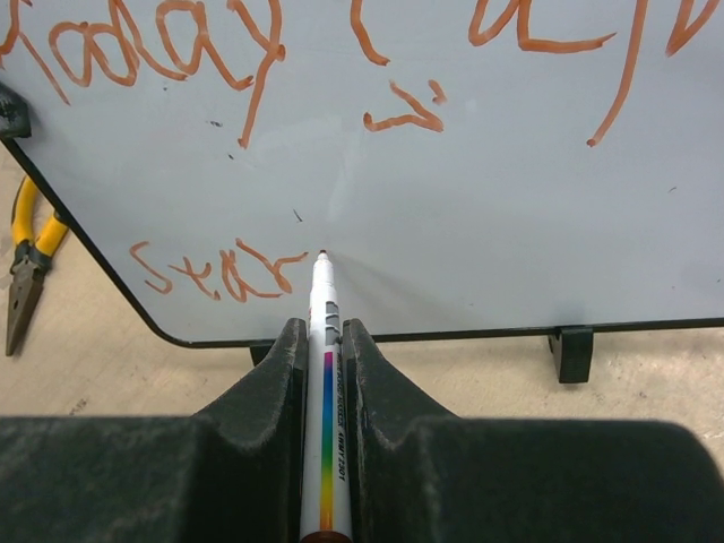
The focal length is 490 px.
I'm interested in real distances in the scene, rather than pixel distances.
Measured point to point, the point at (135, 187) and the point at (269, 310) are nine centimetres apart.
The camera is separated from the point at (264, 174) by nineteen centimetres.
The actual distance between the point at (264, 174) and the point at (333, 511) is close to thirteen centimetres.
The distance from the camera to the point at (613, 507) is three centimetres.
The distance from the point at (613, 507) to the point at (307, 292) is twenty-one centimetres.
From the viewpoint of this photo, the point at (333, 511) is nine centimetres away.
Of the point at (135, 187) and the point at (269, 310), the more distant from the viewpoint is the point at (269, 310).
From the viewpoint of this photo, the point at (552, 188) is nineteen centimetres away.
